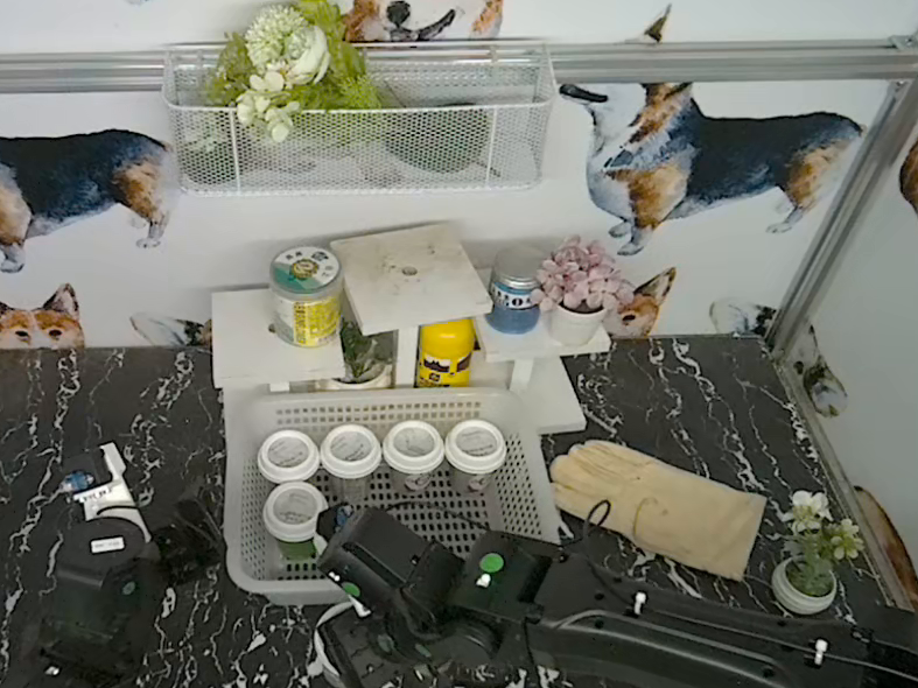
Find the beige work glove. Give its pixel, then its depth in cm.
(636, 490), 107.7 cm
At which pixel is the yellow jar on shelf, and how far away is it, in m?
(446, 352), 1.099 m
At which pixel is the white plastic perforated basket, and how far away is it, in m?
(521, 504), 0.987 m
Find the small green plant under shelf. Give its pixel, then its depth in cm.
(364, 355), 112.4 cm
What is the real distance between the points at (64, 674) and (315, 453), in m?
0.455
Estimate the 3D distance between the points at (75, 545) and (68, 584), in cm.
3.5
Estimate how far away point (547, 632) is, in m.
0.531
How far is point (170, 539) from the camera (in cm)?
74.0
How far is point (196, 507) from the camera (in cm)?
75.5
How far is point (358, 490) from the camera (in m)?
1.047
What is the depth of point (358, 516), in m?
0.651
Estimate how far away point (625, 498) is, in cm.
106.3
